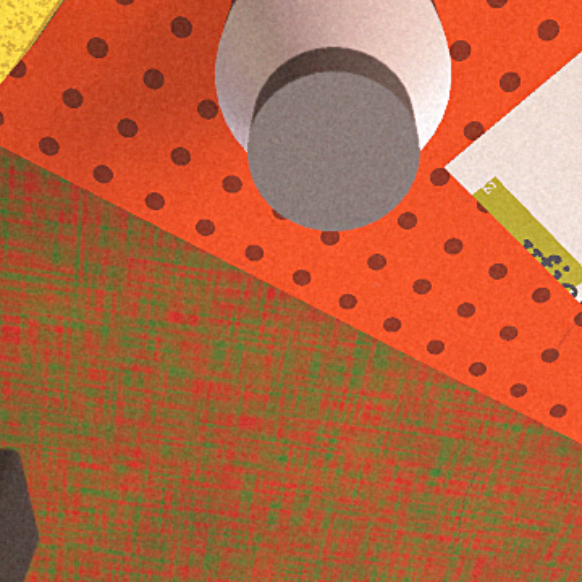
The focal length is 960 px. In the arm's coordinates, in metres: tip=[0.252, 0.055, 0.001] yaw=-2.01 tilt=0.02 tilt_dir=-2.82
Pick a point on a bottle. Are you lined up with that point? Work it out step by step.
Bottle: at (333, 102)
Going straight down, the gripper lands at: (340, 143)
Error right in the picture ≈ -0.001 m
Error up in the picture ≈ 0.007 m
Picture right, in the arm's axes = (cos(yaw), sin(yaw)) = (cos(-2.01), sin(-2.01)) = (-0.425, -0.905)
Picture up, in the arm's axes = (-sin(yaw), cos(yaw)) = (0.905, -0.425)
Move = error right · picture right + error up · picture up = -0.001 · (-0.425, -0.905) + 0.007 · (0.905, -0.425) = (0.007, -0.002) m
Goal = tip + move = (0.252, 0.055) + (0.007, -0.002) = (0.259, 0.053) m
Length of the move = √(0.007² + (-0.002)²) = 0.007 m
Lined up (within 0.02 m)? 0.007 < 0.02, so yes
